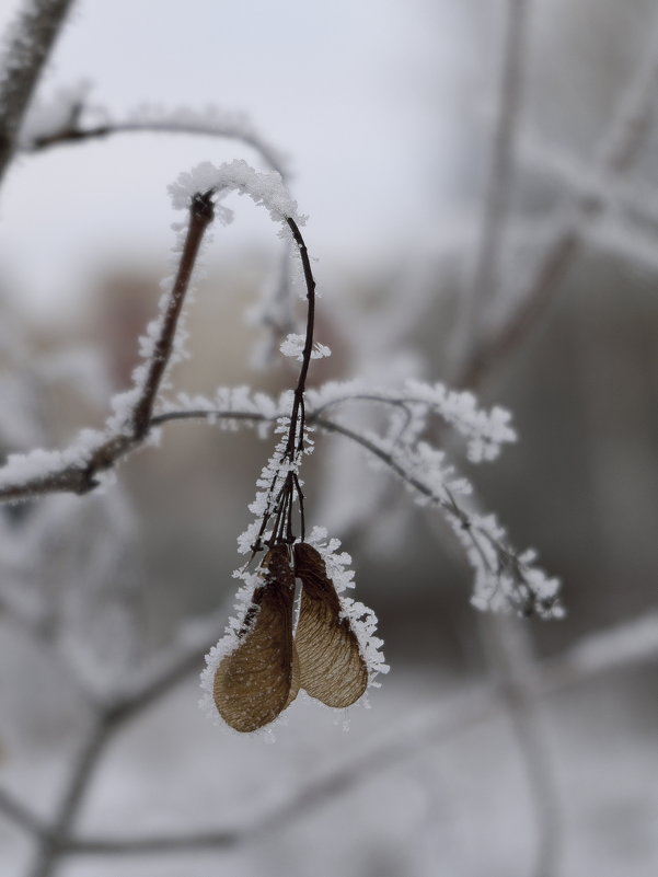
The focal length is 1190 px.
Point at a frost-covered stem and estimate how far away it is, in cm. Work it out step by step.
Pixel: (295, 427)
Edge pixels: (278, 542), (291, 217)
Apparent size = sqrt((291 - 278)^2 + (542 - 217)^2) = 325 px
Actual size: about 5.7 cm
Depth = focal length * actual size / apparent size = 1190 * 5.7 / 325 = 20.9 cm
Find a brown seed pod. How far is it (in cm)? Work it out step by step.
Pixel: (261, 653)
Edge pixels: (245, 731), (285, 545)
Apparent size = sqrt((285 - 245)^2 + (731 - 545)^2) = 190 px
Actual size: about 3.2 cm
Depth = focal length * actual size / apparent size = 1190 * 3.2 / 190 = 20.0 cm
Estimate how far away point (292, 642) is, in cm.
20.1
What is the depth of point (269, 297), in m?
0.26
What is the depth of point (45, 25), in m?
0.23
